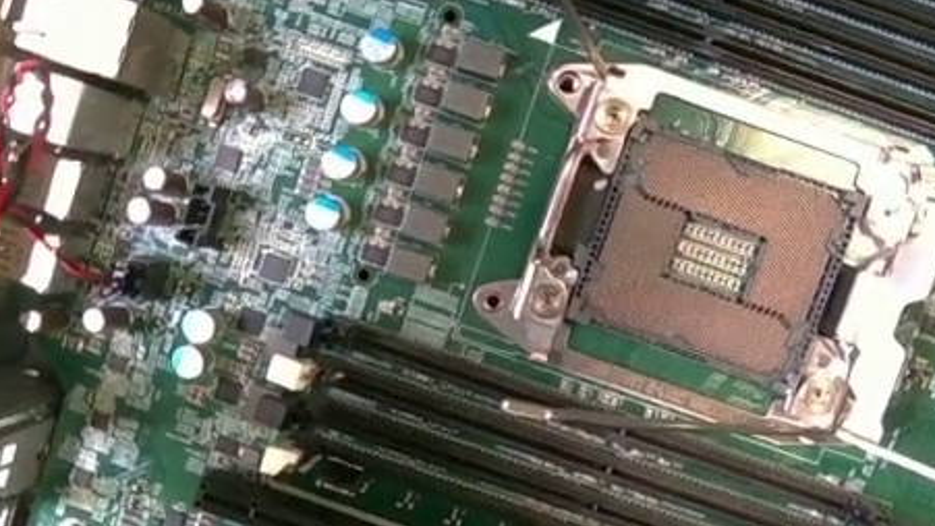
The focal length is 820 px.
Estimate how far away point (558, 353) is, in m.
0.203
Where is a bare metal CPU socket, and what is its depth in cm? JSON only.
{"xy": [718, 247], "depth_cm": 20.1}
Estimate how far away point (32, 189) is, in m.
0.188
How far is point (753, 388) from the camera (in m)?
0.204
